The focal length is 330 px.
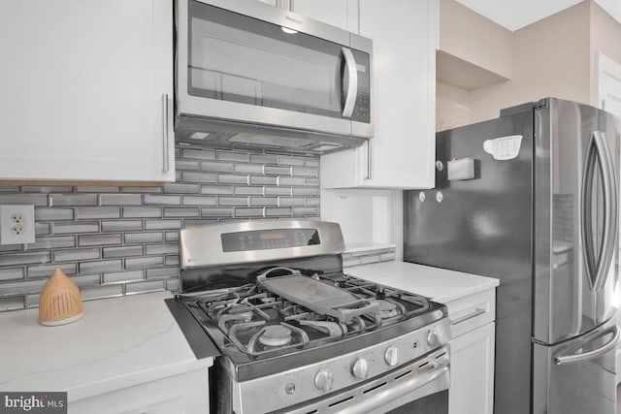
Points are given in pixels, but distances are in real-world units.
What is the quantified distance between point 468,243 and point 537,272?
13.6 inches

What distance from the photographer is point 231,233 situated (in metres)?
1.40

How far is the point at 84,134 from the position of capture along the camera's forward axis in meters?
0.96

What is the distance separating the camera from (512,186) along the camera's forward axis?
5.05ft

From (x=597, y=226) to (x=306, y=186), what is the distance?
1405mm

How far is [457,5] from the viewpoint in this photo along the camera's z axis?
7.11ft

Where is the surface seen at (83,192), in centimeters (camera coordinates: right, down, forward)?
(-84, -5, 122)

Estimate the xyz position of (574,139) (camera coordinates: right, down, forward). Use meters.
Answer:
(1.18, -0.30, 1.47)

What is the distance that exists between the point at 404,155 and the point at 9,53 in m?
1.51

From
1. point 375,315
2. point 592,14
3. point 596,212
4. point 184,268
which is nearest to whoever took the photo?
point 375,315

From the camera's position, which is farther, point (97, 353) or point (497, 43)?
point (497, 43)

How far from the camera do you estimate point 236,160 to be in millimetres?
1542

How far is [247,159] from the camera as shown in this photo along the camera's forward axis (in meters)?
1.58

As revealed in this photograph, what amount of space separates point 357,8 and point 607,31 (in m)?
2.17

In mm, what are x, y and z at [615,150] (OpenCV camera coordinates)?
(1560, -288, 1689)

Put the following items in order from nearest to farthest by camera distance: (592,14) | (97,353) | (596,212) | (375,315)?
(97,353) < (375,315) < (596,212) < (592,14)

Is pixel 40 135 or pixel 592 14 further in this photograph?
pixel 592 14

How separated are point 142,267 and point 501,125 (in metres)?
1.73

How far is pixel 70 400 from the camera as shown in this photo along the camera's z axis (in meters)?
0.68

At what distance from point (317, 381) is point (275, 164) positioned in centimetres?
107

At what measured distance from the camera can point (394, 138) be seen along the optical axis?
1.63 meters

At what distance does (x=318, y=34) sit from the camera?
1.30 m

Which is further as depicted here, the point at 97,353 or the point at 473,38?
the point at 473,38
